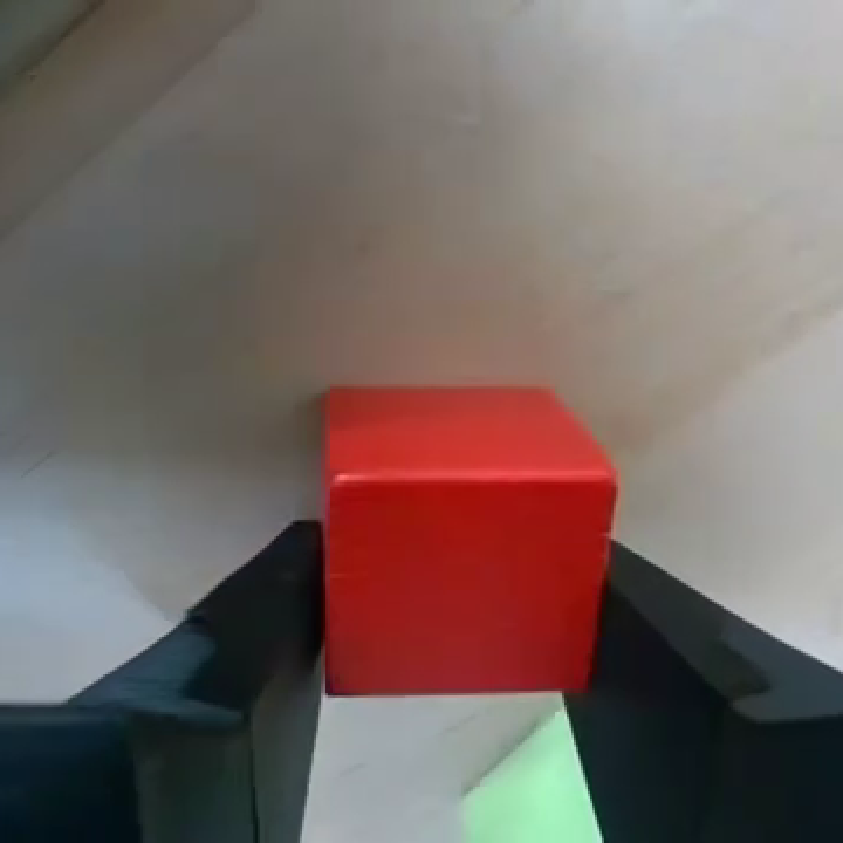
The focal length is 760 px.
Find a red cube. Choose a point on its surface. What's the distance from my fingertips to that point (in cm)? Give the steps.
Where the fingertips would meet: pixel (443, 561), depth ≈ 11.0 cm
Red cube: pixel (464, 537), depth ≈ 8.0 cm
Ahead = object depth − fingertip depth = 8.0 − 11.0 = -3.0 cm
Right of the fingertips ≈ 0.0 cm
Down from the fingertips ≈ -0.8 cm
Total distance = √(ahead² + right² + down²) = √((-3.0)² + 0.0² + (-0.8)²) = 3.1 cm
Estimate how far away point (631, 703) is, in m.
0.074
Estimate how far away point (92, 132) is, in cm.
9.0
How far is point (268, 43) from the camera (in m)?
0.088
